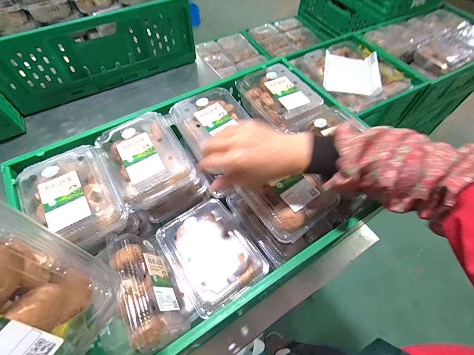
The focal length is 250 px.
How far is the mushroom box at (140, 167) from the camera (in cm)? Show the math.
Edges: (124, 122), (169, 204)
Actual size ≈ 16.8 cm
Size in pixels = sqrt((169 - 124)^2 + (204 - 122)^2) = 94 px
Depth = focal length * actual size / size in pixels = 250 * 16.8 / 94 = 44.7 cm
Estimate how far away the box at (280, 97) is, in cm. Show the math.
Edges: (253, 72), (305, 120)
Actual size ≈ 15.3 cm
Size in pixels = sqrt((305 - 253)^2 + (120 - 72)^2) = 71 px
Depth = focal length * actual size / size in pixels = 250 * 15.3 / 71 = 53.9 cm
